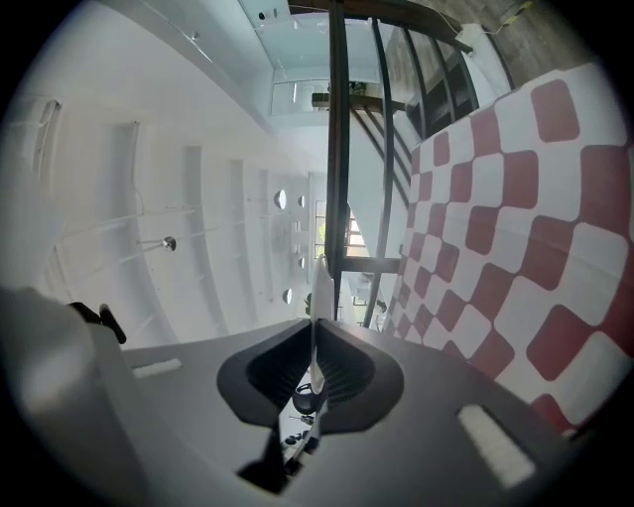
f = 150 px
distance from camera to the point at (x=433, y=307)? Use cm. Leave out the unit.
33.8

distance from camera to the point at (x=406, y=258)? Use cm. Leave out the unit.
51.1

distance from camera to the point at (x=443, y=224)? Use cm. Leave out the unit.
31.4

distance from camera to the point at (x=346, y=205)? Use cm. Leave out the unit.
59.8

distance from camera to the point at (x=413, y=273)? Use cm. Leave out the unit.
45.8

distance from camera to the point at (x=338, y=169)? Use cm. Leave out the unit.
54.7

